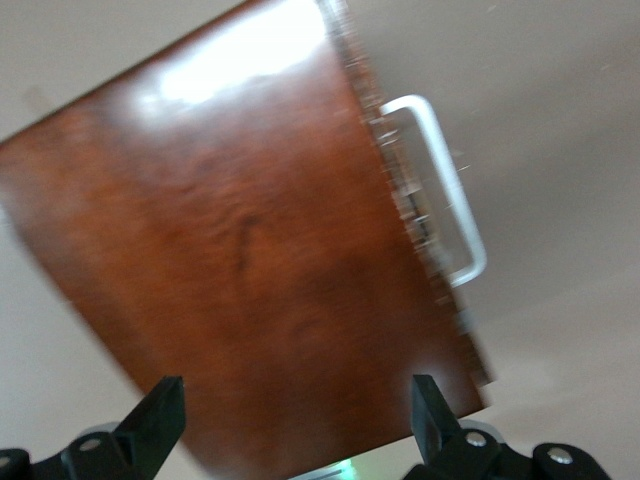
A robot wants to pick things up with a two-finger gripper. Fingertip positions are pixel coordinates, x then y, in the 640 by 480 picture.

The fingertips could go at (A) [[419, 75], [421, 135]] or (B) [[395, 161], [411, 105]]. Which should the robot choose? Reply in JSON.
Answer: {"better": "A", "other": "finger_hits_object"}

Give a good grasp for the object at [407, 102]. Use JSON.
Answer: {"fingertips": [[406, 118], [416, 87]]}

